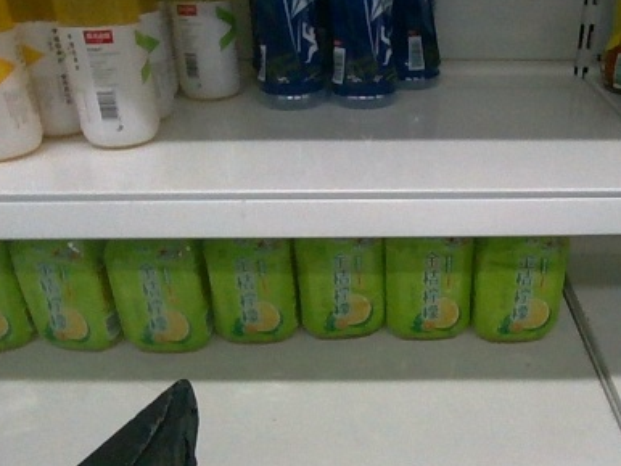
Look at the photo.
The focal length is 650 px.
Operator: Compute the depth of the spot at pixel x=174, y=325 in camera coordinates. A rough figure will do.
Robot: About 71cm.
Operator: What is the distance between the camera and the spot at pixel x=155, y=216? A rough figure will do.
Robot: About 49cm.
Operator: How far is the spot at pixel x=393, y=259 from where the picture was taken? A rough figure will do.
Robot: About 68cm.
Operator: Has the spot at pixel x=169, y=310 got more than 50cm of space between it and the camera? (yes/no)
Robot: Yes.
